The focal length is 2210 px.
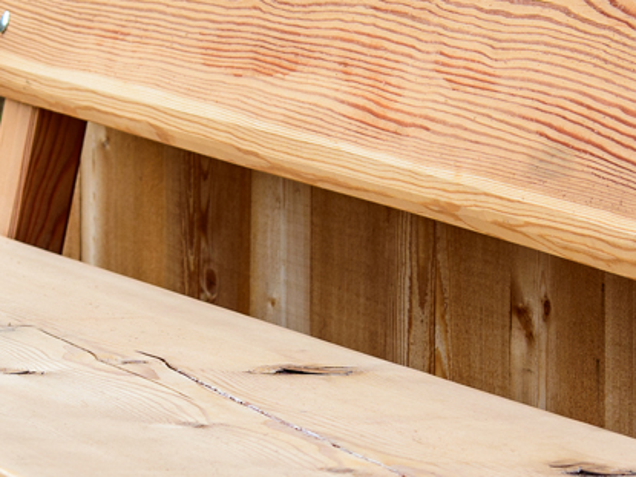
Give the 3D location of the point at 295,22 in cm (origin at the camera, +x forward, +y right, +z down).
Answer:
(176, -2, -17)

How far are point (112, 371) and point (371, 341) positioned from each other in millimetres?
615

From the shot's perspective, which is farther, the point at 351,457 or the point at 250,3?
the point at 250,3

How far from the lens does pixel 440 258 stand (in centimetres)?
185

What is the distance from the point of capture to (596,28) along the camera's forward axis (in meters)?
1.44

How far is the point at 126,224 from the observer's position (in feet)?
7.47

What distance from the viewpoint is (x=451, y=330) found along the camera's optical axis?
1843mm

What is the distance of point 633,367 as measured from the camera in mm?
1612

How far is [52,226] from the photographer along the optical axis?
87.1 inches

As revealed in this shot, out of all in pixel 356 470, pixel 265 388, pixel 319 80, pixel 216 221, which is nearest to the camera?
pixel 356 470

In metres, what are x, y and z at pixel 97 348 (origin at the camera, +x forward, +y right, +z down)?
(1.47, -0.15, 0.07)

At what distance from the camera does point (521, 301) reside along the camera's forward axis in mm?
1740

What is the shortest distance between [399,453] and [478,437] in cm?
7

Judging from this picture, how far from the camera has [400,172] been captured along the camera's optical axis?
1.58 meters

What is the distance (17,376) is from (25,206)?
2.84ft

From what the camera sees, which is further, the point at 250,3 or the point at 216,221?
the point at 216,221

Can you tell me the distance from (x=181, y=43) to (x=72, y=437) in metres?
0.80

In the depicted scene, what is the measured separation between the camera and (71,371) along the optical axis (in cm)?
137

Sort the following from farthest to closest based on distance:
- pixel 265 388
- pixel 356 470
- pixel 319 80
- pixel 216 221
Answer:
pixel 216 221
pixel 319 80
pixel 265 388
pixel 356 470

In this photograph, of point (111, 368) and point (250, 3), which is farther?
point (250, 3)

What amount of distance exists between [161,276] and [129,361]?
2.79ft

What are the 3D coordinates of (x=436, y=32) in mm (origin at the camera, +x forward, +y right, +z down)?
(1605, 84, -148)

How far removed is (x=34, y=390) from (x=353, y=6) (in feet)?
1.74
